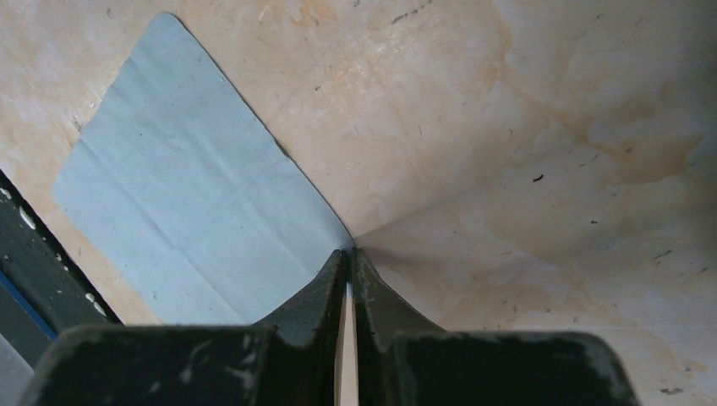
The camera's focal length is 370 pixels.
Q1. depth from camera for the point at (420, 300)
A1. Depth: 0.151 metres.

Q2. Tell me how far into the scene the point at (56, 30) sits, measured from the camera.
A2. Close to 0.157 metres.

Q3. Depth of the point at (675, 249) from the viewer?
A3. Close to 0.113 metres.

